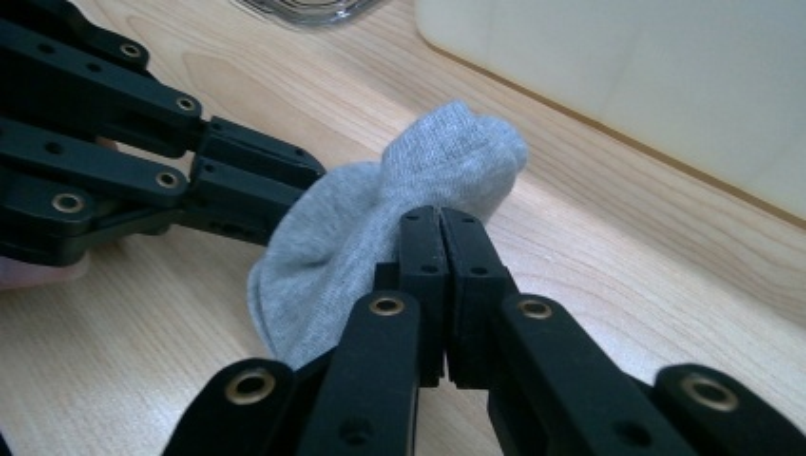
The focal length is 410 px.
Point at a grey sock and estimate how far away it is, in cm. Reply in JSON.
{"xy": [451, 164], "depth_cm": 9.2}
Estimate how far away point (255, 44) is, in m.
0.22
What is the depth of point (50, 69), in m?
0.10
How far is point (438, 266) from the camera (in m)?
0.07
